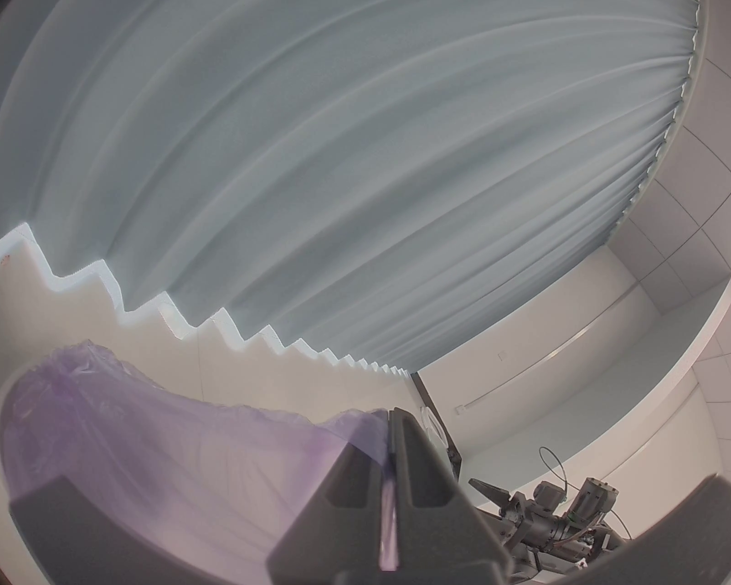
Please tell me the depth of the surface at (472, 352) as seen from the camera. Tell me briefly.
The surface at (472, 352) is at a depth of 223.0 cm.

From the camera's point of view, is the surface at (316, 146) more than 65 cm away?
Nope

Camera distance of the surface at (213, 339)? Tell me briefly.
The surface at (213, 339) is at a depth of 62.9 cm.

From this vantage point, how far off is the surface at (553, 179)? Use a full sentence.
Looking through the camera, the surface at (553, 179) is about 65.0 cm away.

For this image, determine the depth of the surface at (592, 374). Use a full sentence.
The range from the camera to the surface at (592, 374) is 164.3 cm.

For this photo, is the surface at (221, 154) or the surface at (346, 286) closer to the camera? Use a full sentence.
Of the surface at (221, 154) and the surface at (346, 286), the lower depth value goes to the surface at (221, 154).

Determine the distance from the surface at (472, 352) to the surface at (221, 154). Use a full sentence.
The vector from the surface at (472, 352) to the surface at (221, 154) has a length of 247.6 cm.

